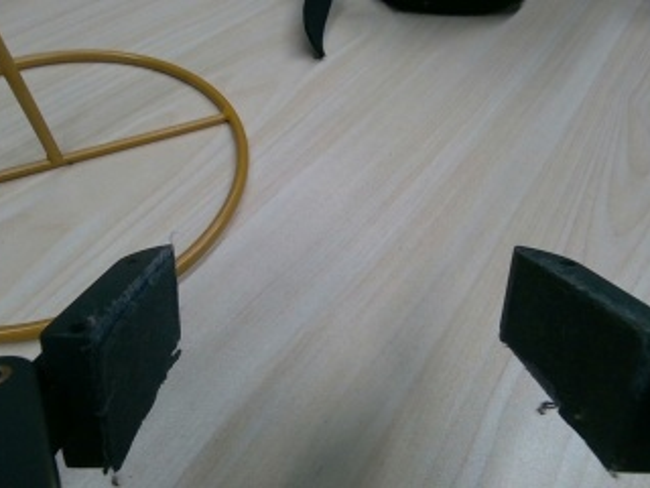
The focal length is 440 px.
If you measured from the camera, would the point at (583, 375) or the point at (634, 224) be closer? Reply in plain English.
The point at (583, 375) is in front.
quick q: the point at (372, 141) farther from cam than the point at (244, 411)?
yes
Which is the more distant of the point at (330, 112) and the point at (141, 444)? Reply in plain English.
I think the point at (330, 112).
What's the depth to the point at (514, 230), in cm? Reply in plain English.
18.3 centimetres or so.
How far apart are the point at (141, 444) and the point at (330, 112) in real space, point to point, in cm? Reply in plain English.
About 16.2 centimetres.
